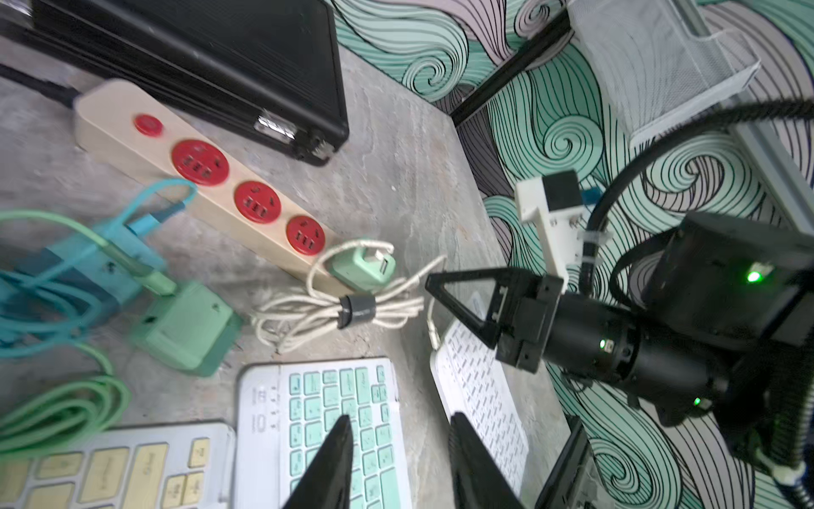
- Suppose the cream power strip gets nudged to the right in the picture; would it end up more centred?
- yes
- Cutting the print down the middle and keeping only the left piece, would you still have most of the cream power strip?
- yes
